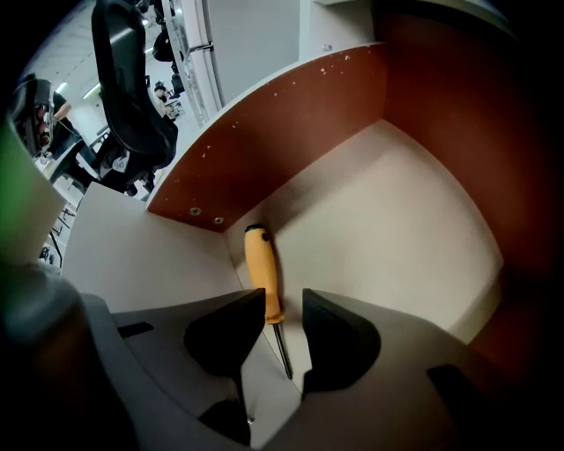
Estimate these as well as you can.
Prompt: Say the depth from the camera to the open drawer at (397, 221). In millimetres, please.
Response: 109

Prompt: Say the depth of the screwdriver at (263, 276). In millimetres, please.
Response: 135

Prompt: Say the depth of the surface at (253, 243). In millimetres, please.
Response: 139

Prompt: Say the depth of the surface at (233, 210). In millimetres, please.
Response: 152

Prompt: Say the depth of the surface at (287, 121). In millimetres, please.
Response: 93

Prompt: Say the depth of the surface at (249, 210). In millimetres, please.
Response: 166

